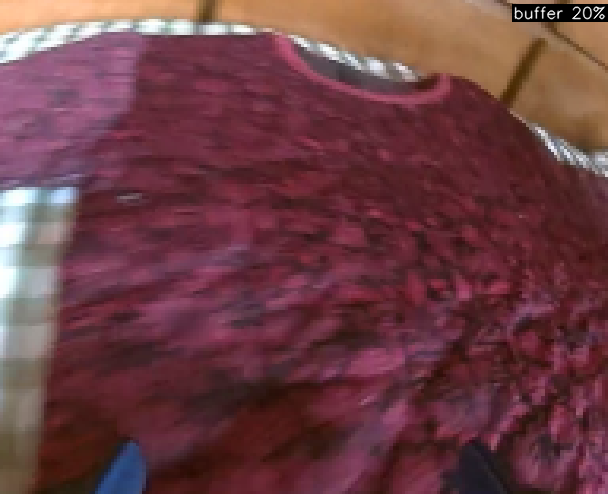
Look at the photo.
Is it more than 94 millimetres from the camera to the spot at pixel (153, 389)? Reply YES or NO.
YES
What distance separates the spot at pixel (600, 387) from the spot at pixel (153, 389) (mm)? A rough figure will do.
Close to 211 millimetres.
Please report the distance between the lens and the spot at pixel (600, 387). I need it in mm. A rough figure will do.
Somewhere near 184 millimetres.
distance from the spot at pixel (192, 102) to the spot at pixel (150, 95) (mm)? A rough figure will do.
That's roughly 24 millimetres.
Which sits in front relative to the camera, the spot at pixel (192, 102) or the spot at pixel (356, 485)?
Should be the spot at pixel (356, 485).
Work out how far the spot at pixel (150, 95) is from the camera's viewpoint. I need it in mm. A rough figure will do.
Looks like 232 millimetres.
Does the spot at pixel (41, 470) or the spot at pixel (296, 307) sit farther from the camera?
The spot at pixel (296, 307) is more distant.
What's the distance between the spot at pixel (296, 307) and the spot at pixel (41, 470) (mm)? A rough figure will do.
About 102 millimetres apart.
